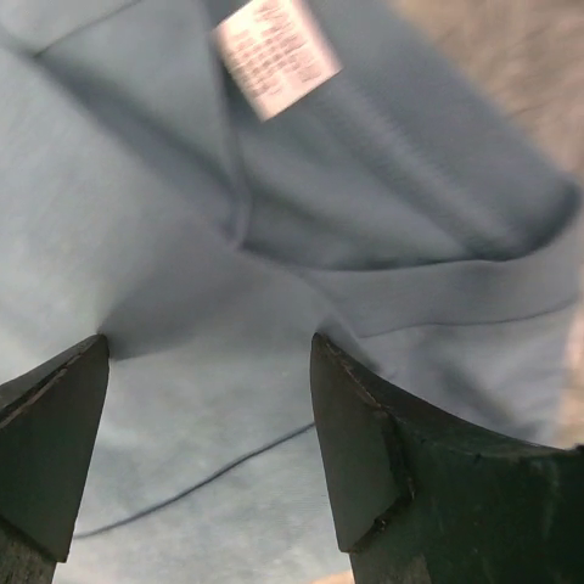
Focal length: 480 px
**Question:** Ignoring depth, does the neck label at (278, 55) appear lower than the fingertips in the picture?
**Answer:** no

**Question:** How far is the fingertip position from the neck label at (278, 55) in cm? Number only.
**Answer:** 8.5

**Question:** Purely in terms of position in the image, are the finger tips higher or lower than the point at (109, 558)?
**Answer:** higher

